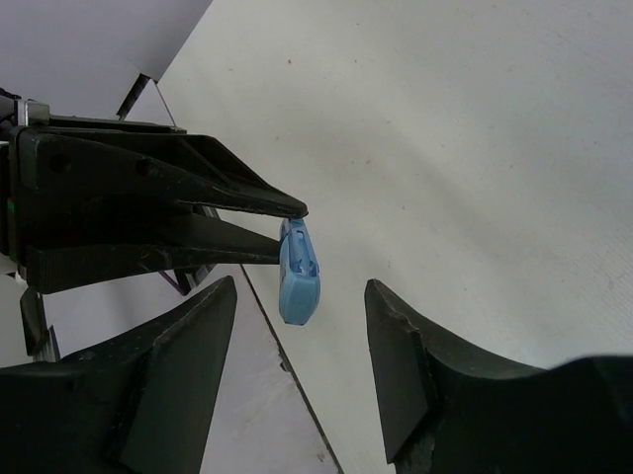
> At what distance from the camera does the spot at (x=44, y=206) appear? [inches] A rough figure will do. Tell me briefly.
7in.
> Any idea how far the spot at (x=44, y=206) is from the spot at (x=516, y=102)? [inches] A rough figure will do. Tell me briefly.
~14in
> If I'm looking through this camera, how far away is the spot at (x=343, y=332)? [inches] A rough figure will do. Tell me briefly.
Roughly 15in.
